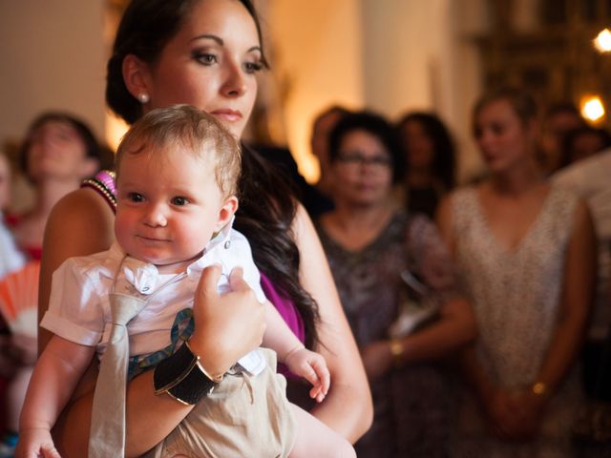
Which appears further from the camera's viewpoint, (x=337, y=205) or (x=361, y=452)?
(x=337, y=205)

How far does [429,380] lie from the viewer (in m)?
3.58

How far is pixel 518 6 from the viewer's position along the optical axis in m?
12.0

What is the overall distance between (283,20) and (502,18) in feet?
11.1

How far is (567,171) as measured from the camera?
4.33 metres

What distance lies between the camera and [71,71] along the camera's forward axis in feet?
21.1

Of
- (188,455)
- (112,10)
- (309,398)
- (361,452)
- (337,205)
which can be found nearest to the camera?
(188,455)

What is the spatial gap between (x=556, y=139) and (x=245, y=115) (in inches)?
155

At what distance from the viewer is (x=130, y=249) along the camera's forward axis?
59.9 inches

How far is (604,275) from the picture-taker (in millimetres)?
4039

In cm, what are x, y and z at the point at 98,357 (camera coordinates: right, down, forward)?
(-38, 24, 158)

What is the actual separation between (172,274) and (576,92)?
10438mm

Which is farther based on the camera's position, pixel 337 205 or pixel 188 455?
pixel 337 205

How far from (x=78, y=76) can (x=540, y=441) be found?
172 inches

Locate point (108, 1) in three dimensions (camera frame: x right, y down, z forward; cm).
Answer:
(-165, -190, 724)

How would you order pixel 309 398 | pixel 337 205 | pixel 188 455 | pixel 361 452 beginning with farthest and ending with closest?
pixel 337 205
pixel 361 452
pixel 309 398
pixel 188 455

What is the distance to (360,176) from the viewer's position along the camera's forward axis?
150 inches

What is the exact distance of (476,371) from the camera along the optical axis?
380 cm

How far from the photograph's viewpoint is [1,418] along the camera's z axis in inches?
124

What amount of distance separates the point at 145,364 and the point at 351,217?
2.36 metres

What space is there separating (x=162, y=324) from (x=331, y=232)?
7.56 feet

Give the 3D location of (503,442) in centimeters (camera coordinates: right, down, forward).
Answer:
(85, 92, 373)

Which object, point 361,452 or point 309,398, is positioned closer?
point 309,398
